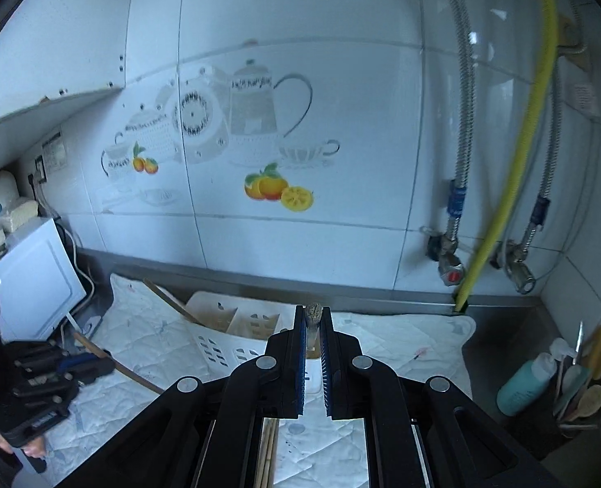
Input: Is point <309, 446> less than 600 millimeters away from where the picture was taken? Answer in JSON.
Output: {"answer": true}
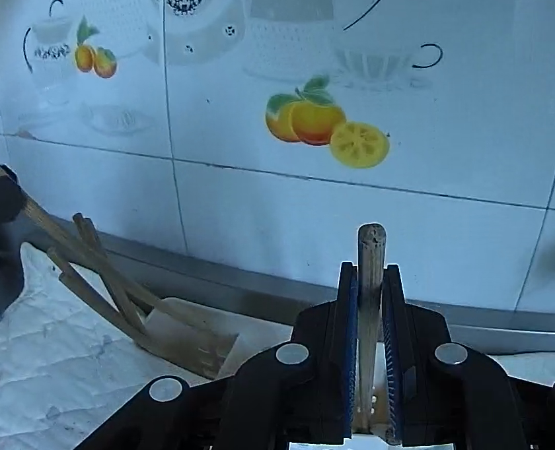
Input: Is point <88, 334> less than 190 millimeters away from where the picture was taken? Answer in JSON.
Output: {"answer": false}
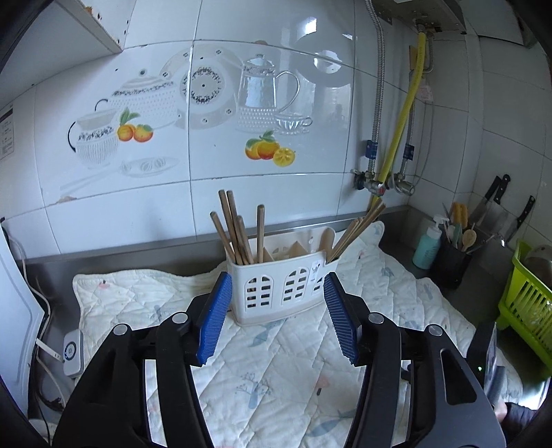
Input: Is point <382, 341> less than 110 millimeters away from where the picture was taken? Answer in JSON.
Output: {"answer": true}
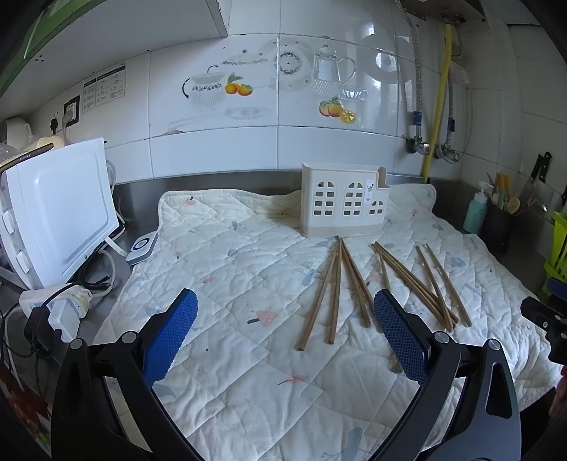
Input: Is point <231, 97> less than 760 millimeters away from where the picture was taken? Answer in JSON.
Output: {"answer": true}
